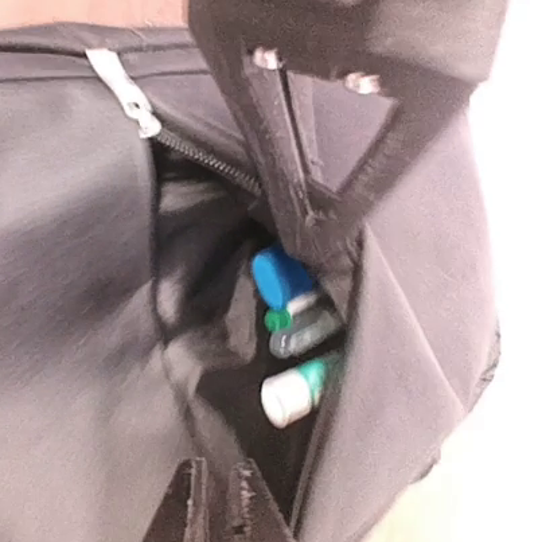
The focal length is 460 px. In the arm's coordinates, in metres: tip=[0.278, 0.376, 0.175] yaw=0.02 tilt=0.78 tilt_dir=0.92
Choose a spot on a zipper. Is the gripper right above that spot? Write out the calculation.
Zipper: pixel (127, 93)
Where the gripper would land: (97, 407)
Gap right in the picture ≈ -0.004 m
Gap up in the picture ≈ 0.113 m
Picture right, in the arm's axes = (cos(yaw), sin(yaw)) = (cos(0.02), sin(0.02)) = (1.000, 0.020)
Picture up, in the arm's axes = (-sin(yaw), cos(yaw)) = (-0.020, 1.000)
Move = gap right × picture right + gap up × picture up = -0.004 × (1.000, 0.020) + 0.113 × (-0.020, 1.000) = (-0.006, 0.113) m
New position = tip + move = (0.278, 0.376) + (-0.006, 0.113) = (0.272, 0.489) m
Length of the move = √((-0.006)² + 0.113²) = 0.113 m
Lined up (within 0.02 m)? 0.113 ≥ 0.02, so no
